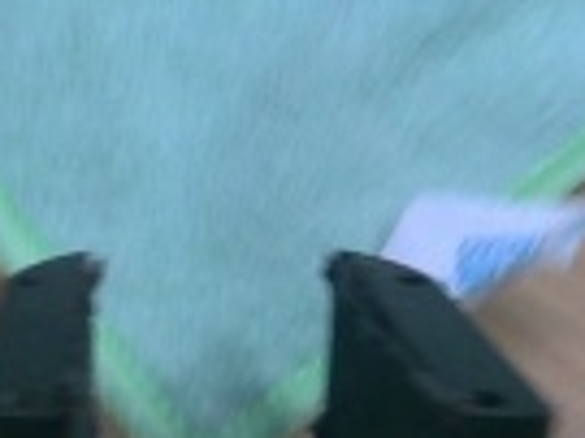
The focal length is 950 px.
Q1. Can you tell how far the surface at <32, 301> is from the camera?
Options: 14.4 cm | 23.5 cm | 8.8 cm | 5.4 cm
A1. 8.8 cm

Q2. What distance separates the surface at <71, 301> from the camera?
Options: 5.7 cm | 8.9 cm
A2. 8.9 cm

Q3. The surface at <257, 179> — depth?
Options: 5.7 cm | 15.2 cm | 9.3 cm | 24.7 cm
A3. 15.2 cm

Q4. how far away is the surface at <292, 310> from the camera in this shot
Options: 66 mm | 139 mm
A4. 139 mm

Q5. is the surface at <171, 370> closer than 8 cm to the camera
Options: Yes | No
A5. No

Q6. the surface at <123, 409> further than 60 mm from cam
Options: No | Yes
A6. Yes

